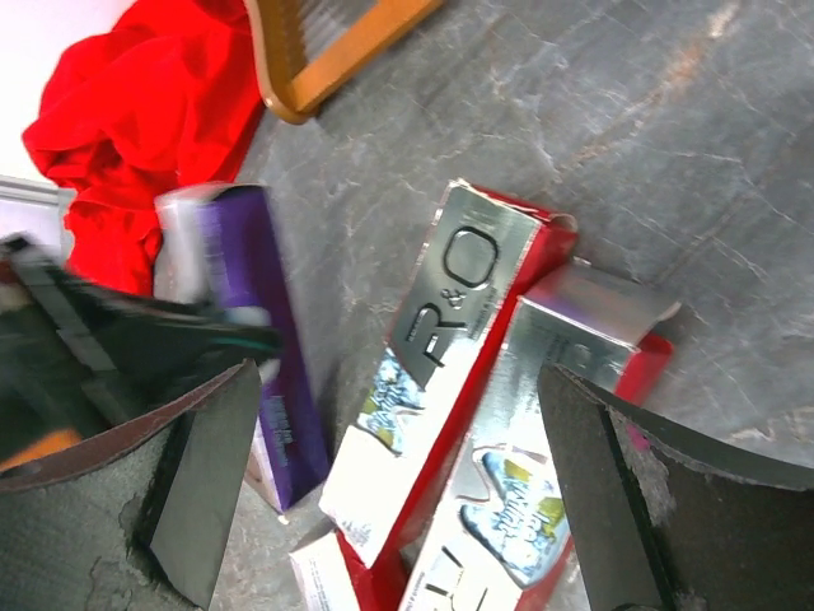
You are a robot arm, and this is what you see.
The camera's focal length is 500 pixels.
Prompt: Advance the TCP 2.4 inches along its approach direction: would it remain short of the purple-edged toothpaste box @ x=219, y=225? (Y/N)
Response: Y

Prompt: Along the approach direction, how far is the red cloth @ x=150, y=111 past the fingertips in inches? Reply in plain English.
Response: 12.6 inches.

Prompt: I need to line up with the red cloth @ x=150, y=111. How far sideways in inches? Reply in plain English.
Response: Estimate: 8.4 inches to the left.

